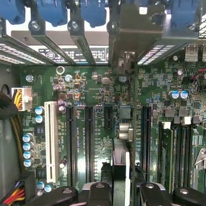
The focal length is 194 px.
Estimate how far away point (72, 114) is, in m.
0.209
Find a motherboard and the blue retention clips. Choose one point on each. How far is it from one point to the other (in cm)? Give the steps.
Motherboard: pixel (162, 88), depth ≈ 21.2 cm
Blue retention clips: pixel (92, 5), depth ≈ 8.6 cm
Gap in the image plane ≈ 6.8 cm
Depth gap = 21.2 - 8.6 = 12.6 cm
Distance = sqrt(gap in the image plane^2 + depth gap^2) = sqrt(6.8^2 + 12.6^2) = 14.3 cm
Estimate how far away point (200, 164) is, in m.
0.219
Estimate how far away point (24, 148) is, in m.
0.206
